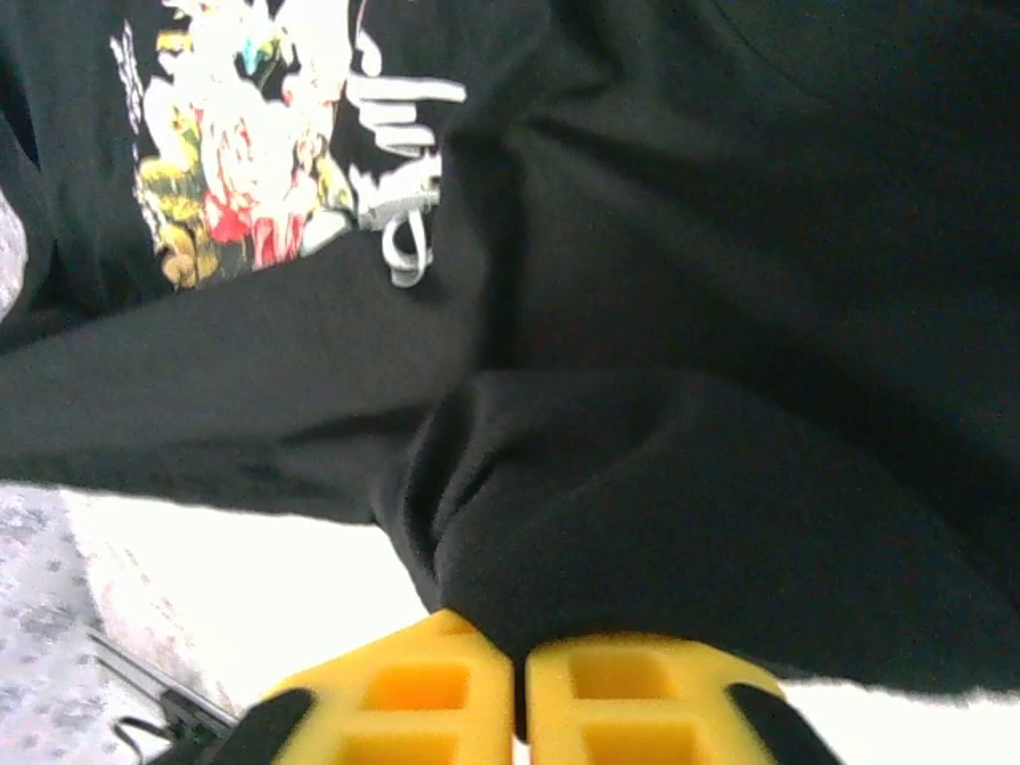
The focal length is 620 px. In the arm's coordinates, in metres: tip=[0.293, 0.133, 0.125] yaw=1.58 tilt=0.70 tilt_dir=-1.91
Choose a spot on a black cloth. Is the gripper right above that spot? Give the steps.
Black cloth: pixel (689, 391)
Going straight down, the gripper lands at: (747, 441)
Gap right in the picture ≈ -0.003 m
Gap up in the picture ≈ 0.020 m
Picture right, in the arm's axes = (cos(yaw), sin(yaw)) = (cos(1.58), sin(1.58)) = (-0.009, 1.000)
Picture up, in the arm's axes = (-sin(yaw), cos(yaw)) = (-1.000, -0.009)
Move = gap right × picture right + gap up × picture up = -0.003 × (-0.009, 1.000) + 0.020 × (-1.000, -0.009) = (-0.020, -0.003) m
Goal = tip + move = (0.293, 0.133) + (-0.020, -0.003) = (0.273, 0.130) m
Length of the move = √((-0.020)² + (-0.003)²) = 0.02022 m
Lined up (within 0.02 m)? 0.02022 ≥ 0.02, so no
